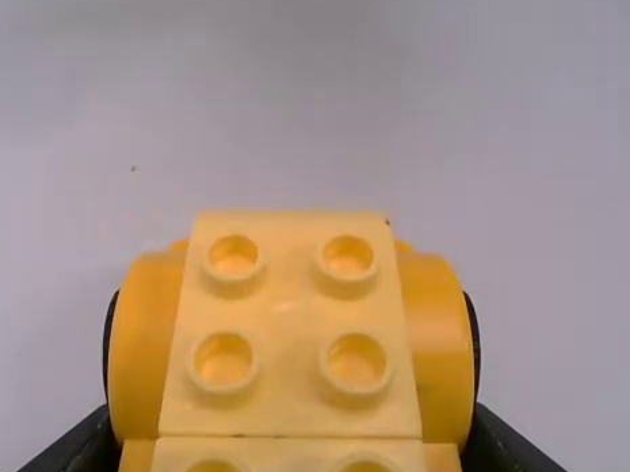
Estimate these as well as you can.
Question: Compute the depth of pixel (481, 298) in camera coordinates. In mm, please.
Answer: Maybe 121 mm.

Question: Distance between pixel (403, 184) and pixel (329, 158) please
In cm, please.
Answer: About 2.1 cm, straight-line.

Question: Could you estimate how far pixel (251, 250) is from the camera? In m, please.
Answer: Roughly 0.078 m from the viewpoint.

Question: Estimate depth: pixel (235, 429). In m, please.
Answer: 0.062 m.

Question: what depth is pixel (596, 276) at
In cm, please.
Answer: Somewhere near 12.7 cm.

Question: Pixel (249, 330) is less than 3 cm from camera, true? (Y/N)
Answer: N

